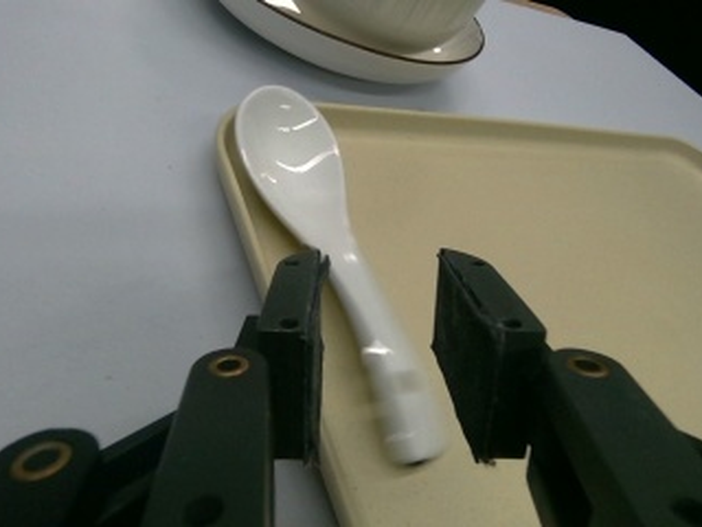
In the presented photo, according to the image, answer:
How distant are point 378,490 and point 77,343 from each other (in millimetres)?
83

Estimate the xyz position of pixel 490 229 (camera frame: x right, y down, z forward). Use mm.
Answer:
(61, -15, 212)

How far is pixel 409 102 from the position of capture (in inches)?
10.56

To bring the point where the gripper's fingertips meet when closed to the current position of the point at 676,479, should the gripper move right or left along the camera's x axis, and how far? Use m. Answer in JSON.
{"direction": "right", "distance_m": 0.029}

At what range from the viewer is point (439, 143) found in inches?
9.58

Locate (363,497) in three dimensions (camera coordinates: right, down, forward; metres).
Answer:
(0.003, 0.057, 0.116)

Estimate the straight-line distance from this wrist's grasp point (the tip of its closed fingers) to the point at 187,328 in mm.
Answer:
53

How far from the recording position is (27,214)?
13.1cm

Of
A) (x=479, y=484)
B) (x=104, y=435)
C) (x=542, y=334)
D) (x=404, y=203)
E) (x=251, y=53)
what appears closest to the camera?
(x=542, y=334)

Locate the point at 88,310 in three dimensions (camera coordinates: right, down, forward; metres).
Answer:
(-0.068, 0.012, 0.120)

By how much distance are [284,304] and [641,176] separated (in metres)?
0.32

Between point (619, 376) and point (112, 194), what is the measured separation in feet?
0.47

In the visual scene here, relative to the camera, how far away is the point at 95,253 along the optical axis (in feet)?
0.43

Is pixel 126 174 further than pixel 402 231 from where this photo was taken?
No

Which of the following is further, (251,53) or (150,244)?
(251,53)

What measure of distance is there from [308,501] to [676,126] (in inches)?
18.90

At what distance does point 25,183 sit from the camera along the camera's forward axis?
0.451 feet

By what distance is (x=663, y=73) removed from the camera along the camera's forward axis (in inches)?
21.87

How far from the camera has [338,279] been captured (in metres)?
0.15

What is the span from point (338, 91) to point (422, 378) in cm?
16.3

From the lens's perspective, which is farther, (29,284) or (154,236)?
(154,236)

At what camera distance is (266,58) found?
241 millimetres

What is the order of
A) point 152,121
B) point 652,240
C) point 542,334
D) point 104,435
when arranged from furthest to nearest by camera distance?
point 652,240 > point 152,121 > point 104,435 > point 542,334

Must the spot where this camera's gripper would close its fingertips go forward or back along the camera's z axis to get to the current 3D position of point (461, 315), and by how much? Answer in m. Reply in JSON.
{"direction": "back", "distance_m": 0.026}

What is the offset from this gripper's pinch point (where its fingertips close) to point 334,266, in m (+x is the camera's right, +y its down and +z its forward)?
(-0.011, -0.005, 0.042)

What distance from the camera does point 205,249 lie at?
0.481ft

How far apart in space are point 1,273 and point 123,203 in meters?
0.04
